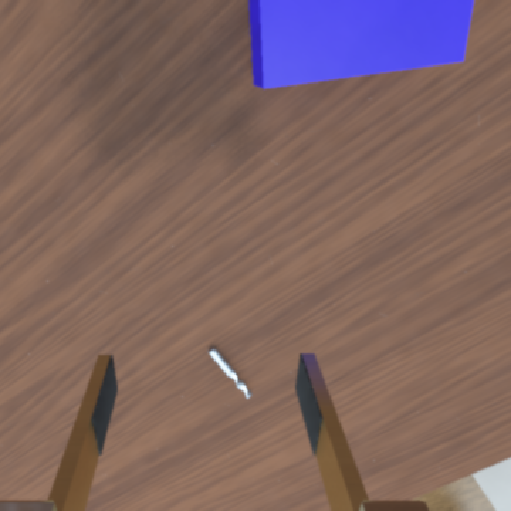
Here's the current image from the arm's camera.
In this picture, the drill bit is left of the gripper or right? right
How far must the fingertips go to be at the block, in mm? 187 mm
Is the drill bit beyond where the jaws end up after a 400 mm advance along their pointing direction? no
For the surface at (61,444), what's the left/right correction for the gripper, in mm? left: 150 mm
